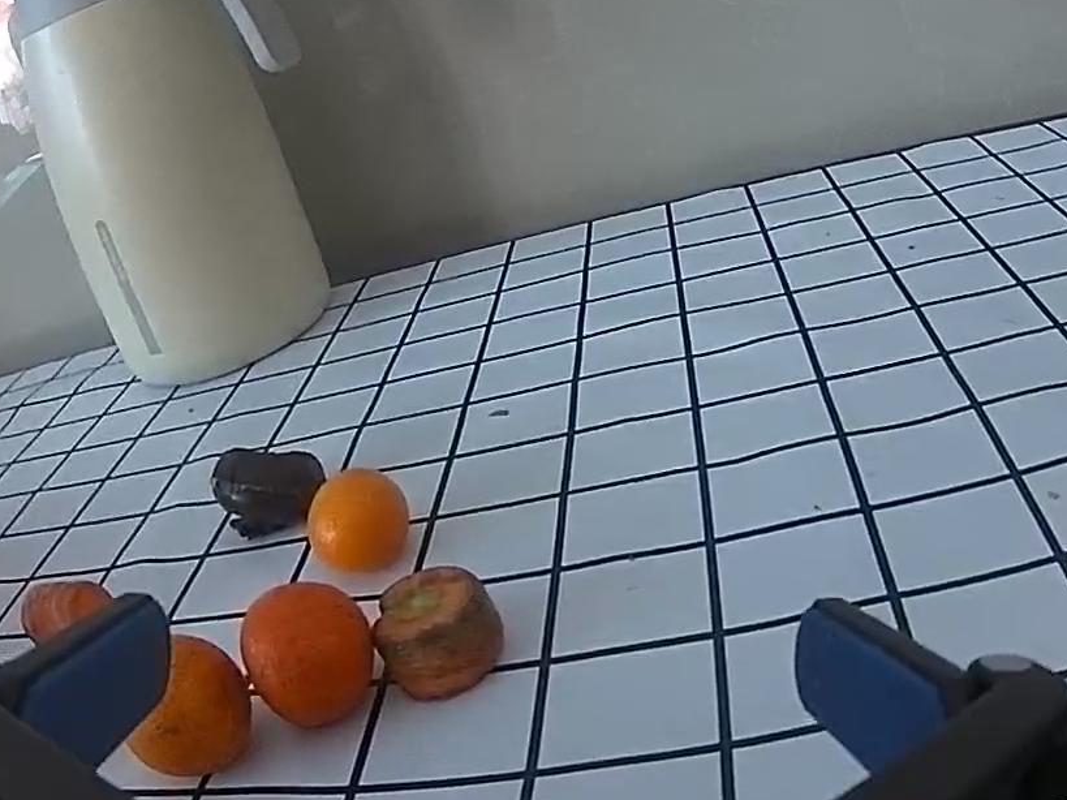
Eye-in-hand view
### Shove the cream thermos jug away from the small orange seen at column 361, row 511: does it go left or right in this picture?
left

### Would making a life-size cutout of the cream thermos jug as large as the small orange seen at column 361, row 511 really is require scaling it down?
yes

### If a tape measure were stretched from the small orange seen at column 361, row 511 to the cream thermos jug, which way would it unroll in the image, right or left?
left

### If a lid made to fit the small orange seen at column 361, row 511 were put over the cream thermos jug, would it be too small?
yes

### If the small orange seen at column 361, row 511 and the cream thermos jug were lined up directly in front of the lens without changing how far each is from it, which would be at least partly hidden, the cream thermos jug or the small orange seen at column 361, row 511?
the cream thermos jug

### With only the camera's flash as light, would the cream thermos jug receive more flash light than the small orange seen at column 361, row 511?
no

